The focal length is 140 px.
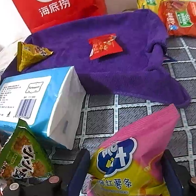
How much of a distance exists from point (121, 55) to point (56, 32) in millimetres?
220

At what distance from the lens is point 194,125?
0.455ft

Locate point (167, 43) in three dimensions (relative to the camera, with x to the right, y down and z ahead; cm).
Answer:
(12.7, -10.9, 23.8)

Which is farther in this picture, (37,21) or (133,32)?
(37,21)

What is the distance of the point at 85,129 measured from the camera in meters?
0.183

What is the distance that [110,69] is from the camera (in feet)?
0.749

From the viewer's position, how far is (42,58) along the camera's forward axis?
12.02 inches

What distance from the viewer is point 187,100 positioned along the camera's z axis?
15.5 cm

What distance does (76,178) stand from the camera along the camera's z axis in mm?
78

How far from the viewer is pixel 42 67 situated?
11.68 inches

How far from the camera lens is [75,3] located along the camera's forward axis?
0.997 feet

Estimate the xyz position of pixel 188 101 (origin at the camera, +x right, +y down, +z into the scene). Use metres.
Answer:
(0.112, 0.002, 0.154)

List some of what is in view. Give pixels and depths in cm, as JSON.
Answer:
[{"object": "green crinkled snack packet", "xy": [22, 155], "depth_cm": 12.1}, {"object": "yellow crisp bag", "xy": [150, 1], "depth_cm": 28.6}, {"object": "blue-and-white soft tissue pack", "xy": [34, 98], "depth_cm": 15.6}, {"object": "blue cloud logo", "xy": [124, 153], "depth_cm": 9.0}]

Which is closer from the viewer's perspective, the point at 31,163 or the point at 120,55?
the point at 31,163

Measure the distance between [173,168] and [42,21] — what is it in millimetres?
446

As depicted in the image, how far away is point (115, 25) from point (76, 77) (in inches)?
7.82

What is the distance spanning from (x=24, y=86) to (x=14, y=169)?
4.18 inches

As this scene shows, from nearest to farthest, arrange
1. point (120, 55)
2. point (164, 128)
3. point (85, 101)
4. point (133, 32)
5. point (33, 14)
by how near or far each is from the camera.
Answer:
1. point (164, 128)
2. point (85, 101)
3. point (120, 55)
4. point (133, 32)
5. point (33, 14)
